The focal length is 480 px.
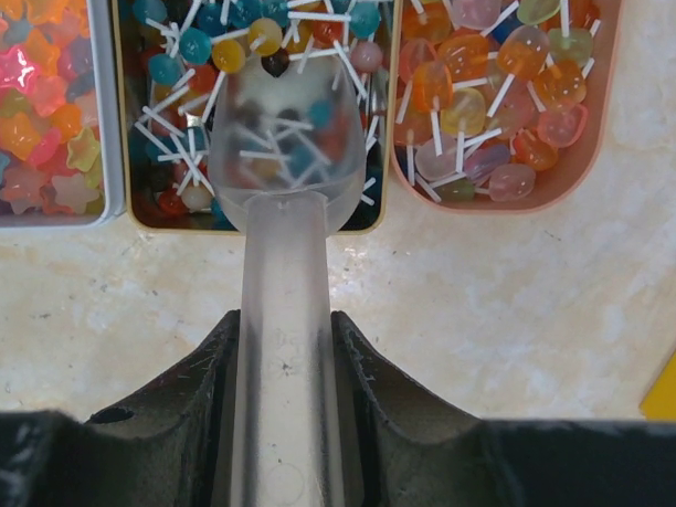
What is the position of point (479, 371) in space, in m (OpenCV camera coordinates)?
(0.088, 0.074, 0.305)

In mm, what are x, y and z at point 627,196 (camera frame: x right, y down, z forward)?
(167, -33, 287)

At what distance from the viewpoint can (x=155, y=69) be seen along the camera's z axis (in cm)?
21.2

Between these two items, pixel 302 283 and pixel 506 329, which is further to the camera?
pixel 506 329

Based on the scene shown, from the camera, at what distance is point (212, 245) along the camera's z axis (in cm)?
26.1

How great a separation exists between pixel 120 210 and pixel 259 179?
0.078m

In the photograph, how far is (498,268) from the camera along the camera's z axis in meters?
0.288

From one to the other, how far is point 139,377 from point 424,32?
240 millimetres

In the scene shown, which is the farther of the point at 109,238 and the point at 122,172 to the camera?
the point at 109,238

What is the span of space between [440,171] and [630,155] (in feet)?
0.415

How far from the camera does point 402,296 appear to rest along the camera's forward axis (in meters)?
0.284

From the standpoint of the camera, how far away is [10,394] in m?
0.268

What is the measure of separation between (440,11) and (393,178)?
0.278 feet

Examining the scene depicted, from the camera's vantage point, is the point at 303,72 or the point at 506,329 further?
the point at 506,329

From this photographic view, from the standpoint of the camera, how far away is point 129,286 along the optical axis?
0.855ft

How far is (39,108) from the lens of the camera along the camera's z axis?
21.5cm

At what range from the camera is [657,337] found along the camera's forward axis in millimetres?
315

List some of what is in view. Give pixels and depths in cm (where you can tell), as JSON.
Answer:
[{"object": "clear plastic scoop", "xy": [282, 251]}, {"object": "orange tray", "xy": [497, 96], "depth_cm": 22.6}]
